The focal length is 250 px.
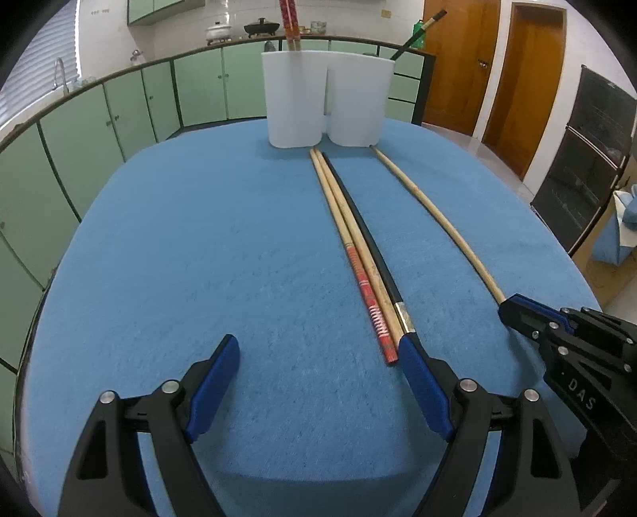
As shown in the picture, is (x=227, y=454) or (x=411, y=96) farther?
(x=411, y=96)

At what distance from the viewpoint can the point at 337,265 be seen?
0.522ft

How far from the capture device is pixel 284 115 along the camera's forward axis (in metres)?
0.228

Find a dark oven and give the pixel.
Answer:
(589, 167)

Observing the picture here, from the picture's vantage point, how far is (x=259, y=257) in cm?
16.0

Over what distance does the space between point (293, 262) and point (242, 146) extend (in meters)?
0.203

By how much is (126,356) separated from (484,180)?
422 mm

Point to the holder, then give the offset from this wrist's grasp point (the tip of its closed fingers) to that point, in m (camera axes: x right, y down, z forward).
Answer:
[296,101], offset (-0.023, -0.217, 0.085)

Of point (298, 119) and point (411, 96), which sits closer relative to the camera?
point (298, 119)

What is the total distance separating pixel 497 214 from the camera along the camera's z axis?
215mm

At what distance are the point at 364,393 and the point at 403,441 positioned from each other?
0.034 meters

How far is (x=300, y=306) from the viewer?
0.455ft

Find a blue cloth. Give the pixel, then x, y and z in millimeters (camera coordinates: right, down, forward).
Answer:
(199,259), at (-82, -8, 156)

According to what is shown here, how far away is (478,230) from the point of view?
0.192 m

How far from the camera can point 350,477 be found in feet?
0.269

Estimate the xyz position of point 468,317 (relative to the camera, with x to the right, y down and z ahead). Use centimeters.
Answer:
(10.0, 3.1, 13.7)

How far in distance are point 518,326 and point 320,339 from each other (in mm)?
133

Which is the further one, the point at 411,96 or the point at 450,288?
the point at 411,96

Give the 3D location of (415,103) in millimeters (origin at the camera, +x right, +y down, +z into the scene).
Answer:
(783, -1341, 1514)

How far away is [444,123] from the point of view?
201.7cm
